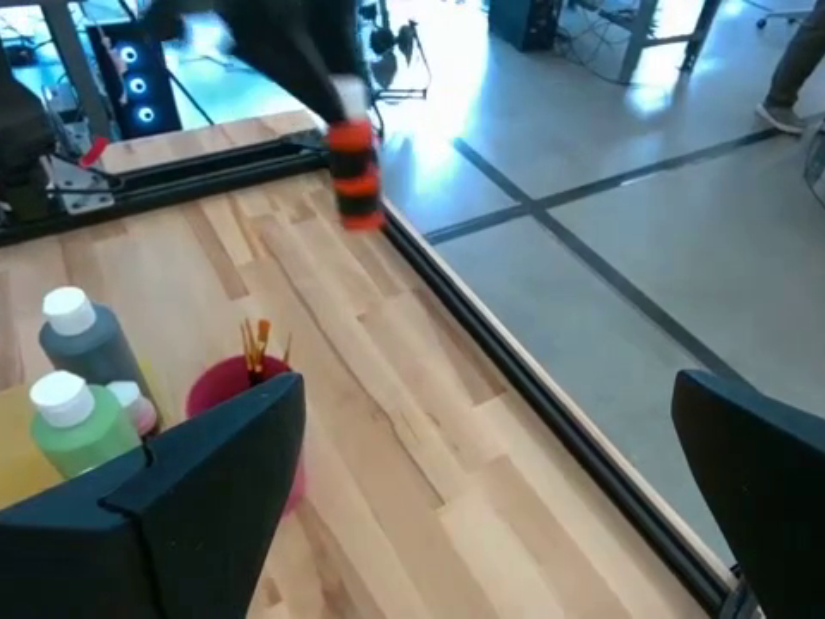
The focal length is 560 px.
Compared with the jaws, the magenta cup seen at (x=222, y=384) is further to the left in the image.
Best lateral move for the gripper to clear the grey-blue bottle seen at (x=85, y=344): right.
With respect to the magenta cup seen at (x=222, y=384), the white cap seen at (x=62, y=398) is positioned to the left in the frame.
